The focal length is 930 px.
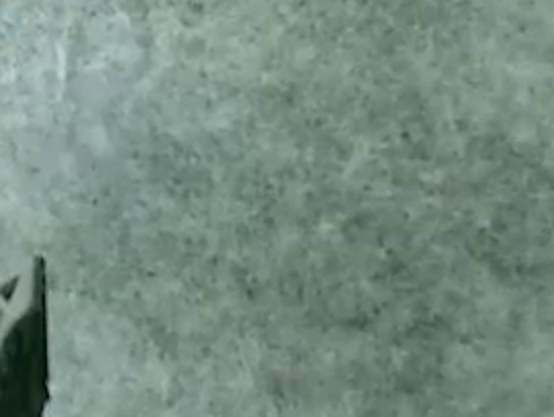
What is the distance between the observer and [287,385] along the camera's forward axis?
0.145m

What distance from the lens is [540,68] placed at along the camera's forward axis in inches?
5.64

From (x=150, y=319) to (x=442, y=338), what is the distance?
4.4 cm

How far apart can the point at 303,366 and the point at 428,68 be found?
0.048 m

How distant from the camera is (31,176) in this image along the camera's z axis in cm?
13.3

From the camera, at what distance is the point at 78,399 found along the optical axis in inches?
5.52

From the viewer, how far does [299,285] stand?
0.142 metres

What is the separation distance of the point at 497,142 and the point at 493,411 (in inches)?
1.63

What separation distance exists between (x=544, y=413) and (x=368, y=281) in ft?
0.114

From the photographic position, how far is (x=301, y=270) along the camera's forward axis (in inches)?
5.59

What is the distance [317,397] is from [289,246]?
24mm

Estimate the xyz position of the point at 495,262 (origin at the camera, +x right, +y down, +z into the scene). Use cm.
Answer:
(3.2, 0.8, 14.7)

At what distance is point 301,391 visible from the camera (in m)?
0.146

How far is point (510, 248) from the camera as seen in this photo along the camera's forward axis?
0.147 metres

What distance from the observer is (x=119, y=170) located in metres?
0.135

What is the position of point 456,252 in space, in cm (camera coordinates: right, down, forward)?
(2.6, 0.6, 14.6)

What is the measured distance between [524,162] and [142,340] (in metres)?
0.063

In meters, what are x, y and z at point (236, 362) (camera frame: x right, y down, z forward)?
(-0.006, 0.023, 0.143)
